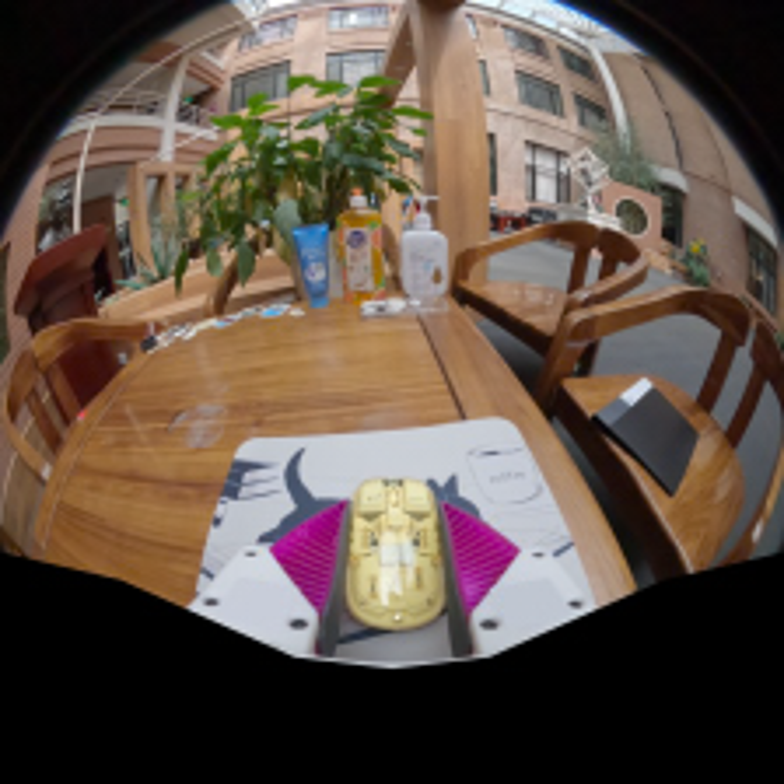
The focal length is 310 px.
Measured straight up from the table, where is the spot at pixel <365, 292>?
About 2.3cm
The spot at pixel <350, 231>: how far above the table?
About 14.1cm
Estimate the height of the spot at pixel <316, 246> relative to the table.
About 11.7cm
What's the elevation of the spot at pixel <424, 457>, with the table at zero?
About 0.0cm
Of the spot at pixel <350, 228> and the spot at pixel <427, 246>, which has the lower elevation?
The spot at pixel <427, 246>
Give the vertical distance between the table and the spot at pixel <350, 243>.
About 11.8cm
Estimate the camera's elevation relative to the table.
About 18.8cm
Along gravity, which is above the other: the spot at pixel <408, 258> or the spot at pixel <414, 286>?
The spot at pixel <408, 258>
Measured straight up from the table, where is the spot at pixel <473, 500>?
About 0.0cm
